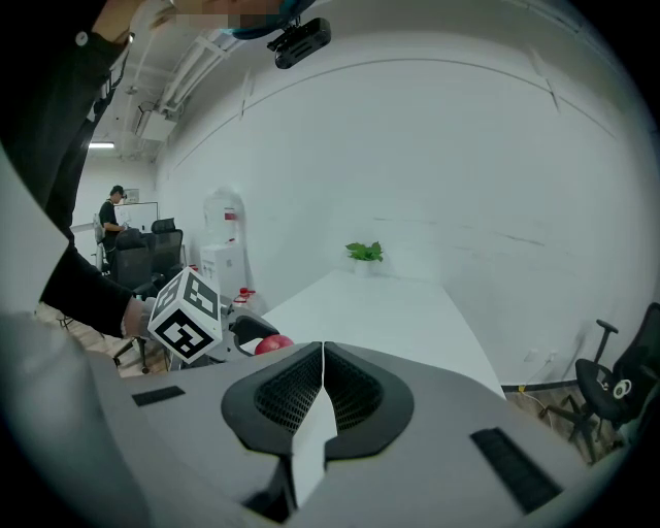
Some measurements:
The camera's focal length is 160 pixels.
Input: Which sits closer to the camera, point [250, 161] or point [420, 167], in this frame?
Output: Point [420, 167] is closer.
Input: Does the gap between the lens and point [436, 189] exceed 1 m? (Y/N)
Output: N.
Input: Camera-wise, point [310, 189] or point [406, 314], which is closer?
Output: Pretty sure it's point [406, 314].
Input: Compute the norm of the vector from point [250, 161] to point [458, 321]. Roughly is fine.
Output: I get 1.59 m.
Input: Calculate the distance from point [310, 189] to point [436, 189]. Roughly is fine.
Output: Just about 0.70 m.
